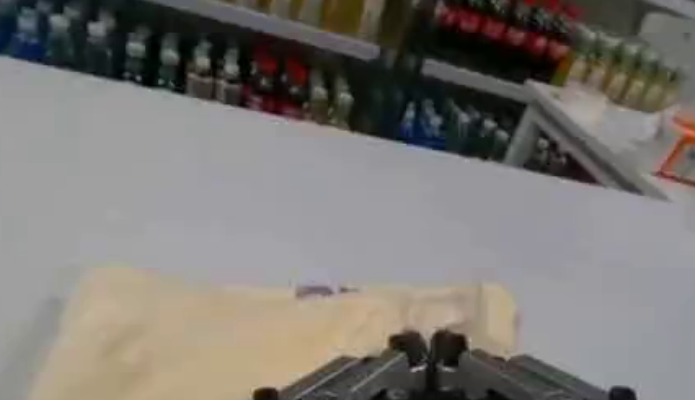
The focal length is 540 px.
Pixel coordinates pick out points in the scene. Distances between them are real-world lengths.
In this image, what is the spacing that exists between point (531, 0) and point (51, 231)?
1347 mm

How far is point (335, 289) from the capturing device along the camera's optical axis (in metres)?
0.38

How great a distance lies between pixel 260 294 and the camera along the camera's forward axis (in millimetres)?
343

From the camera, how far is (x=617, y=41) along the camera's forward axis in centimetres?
147.2

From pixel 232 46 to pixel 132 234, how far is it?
117.1 centimetres

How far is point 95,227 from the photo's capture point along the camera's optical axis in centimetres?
36.6

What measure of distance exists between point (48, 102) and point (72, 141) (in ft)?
0.23

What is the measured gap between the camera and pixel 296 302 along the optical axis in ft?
1.13

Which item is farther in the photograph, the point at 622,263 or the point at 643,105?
the point at 643,105

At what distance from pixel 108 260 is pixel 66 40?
1.05 m

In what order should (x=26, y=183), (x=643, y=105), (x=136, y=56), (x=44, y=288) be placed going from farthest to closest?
(x=643, y=105), (x=136, y=56), (x=26, y=183), (x=44, y=288)

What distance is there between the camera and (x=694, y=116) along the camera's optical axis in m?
0.94

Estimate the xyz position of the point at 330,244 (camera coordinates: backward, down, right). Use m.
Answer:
(-0.429, 0.035, -0.013)

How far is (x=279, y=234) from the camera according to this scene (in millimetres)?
420

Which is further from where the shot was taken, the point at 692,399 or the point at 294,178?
the point at 294,178

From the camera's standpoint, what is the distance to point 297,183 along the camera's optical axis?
49.6cm

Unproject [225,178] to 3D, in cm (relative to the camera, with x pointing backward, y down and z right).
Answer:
(-46.7, -1.8, -10.1)

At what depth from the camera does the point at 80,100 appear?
1.671ft

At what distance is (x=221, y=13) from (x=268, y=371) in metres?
1.10

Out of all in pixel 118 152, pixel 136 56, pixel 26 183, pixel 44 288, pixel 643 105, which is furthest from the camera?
pixel 643 105

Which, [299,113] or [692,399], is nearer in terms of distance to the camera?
[692,399]

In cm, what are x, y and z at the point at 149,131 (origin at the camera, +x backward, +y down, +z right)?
(-49.6, -6.1, -17.5)

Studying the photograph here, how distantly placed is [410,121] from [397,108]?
5.27 inches
